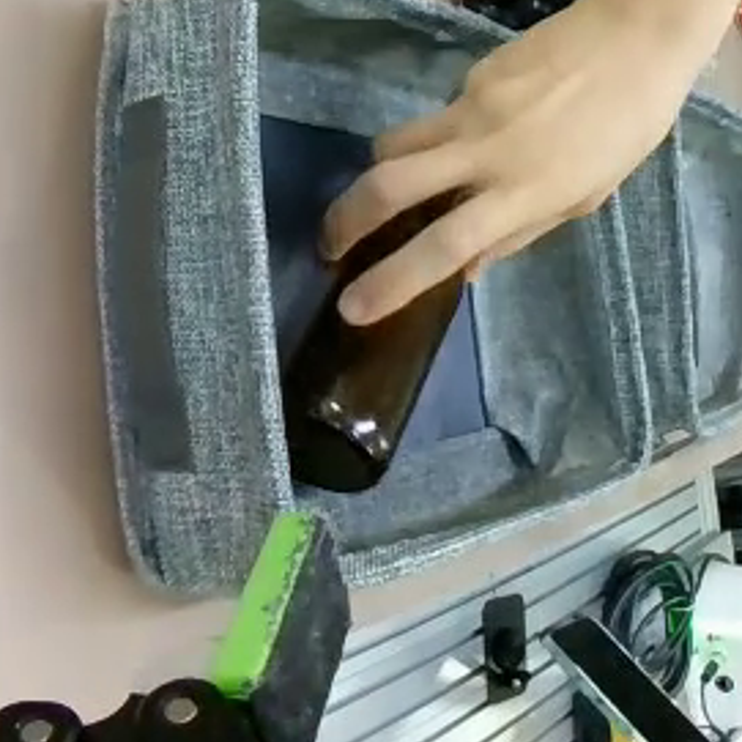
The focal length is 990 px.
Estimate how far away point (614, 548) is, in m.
0.967
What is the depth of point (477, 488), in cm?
50.3
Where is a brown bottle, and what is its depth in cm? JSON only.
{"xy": [354, 381], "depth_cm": 38.7}
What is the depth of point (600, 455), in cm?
52.6
